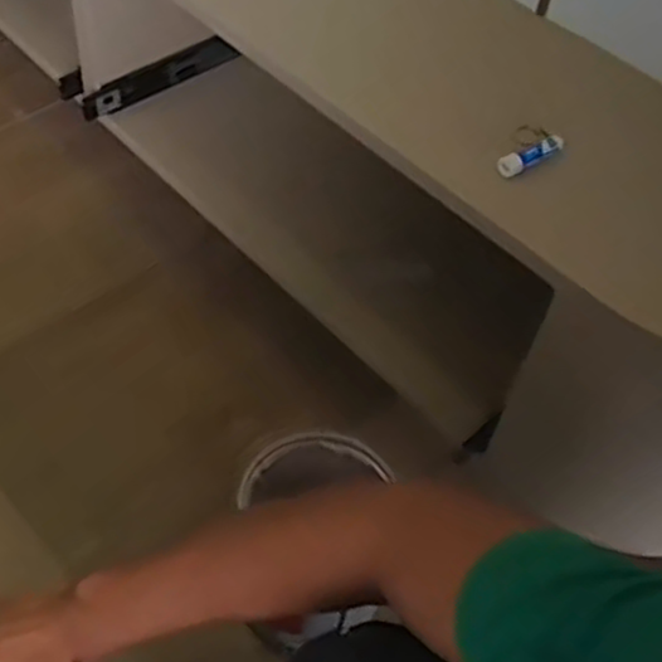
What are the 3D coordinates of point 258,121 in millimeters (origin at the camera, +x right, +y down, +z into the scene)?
(-90, -259, 1080)

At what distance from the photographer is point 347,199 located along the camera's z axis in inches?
41.50

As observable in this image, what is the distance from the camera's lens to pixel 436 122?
0.909 meters

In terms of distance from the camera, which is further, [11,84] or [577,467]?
[11,84]

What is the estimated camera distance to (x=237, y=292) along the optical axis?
1.204 metres

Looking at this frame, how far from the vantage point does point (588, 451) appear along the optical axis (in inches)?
34.35

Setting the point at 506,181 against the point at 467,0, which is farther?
the point at 467,0

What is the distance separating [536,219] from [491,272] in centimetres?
19.8

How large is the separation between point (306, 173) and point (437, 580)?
0.671 metres

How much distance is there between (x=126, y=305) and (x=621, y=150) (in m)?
0.706

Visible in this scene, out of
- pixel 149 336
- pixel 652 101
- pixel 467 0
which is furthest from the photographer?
pixel 149 336

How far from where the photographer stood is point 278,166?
1.072 meters

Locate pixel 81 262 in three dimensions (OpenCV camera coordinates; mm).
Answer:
(-371, -102, 1301)

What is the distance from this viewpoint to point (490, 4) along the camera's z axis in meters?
0.944

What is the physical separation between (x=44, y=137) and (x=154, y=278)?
0.388 metres

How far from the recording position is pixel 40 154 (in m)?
1.433

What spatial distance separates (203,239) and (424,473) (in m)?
0.442

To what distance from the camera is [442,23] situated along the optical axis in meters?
0.980

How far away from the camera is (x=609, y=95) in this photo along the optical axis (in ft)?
2.920

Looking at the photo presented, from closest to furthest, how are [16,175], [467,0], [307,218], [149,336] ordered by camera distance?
[467,0] < [307,218] < [149,336] < [16,175]

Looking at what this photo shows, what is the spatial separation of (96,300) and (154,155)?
253mm

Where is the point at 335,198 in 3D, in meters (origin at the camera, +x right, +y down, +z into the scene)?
(0.005, -0.160, 1.058)

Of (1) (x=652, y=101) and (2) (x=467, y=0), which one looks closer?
(1) (x=652, y=101)
